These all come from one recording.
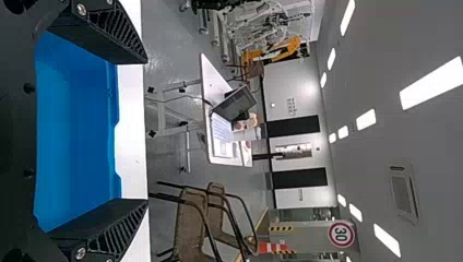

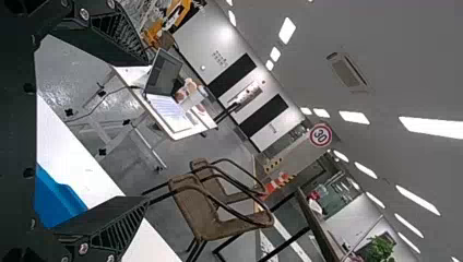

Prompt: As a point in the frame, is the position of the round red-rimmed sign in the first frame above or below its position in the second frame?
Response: below

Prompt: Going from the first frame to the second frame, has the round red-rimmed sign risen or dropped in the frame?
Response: risen

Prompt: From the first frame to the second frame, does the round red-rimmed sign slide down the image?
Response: no

